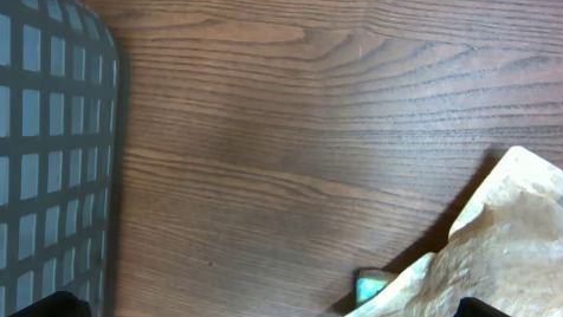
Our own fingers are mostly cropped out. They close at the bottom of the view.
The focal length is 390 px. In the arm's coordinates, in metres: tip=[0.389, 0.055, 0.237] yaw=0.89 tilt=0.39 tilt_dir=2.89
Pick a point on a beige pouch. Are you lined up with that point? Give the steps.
Beige pouch: at (534, 257)
Going straight down, the gripper lands at: (313, 191)
Gap right in the image ≈ 0.142 m
Gap up in the image ≈ -0.027 m
Image right, in the arm's axes = (cos(yaw), sin(yaw)) = (cos(0.89), sin(0.89)) = (0.629, 0.777)
Image up, in the arm's axes = (-sin(yaw), cos(yaw)) = (-0.777, 0.629)
Move = gap right · image right + gap up · image up = 0.142 · (0.629, 0.777) + (-0.027) · (-0.777, 0.629) = (0.110, 0.093) m
Target = tip + move = (0.389, 0.055) + (0.110, 0.093) = (0.499, 0.148) m
Distance to move = √(0.110² + 0.093²) = 0.144 m
Lined up (within 0.02 m)? 0.144 ≥ 0.02, so no
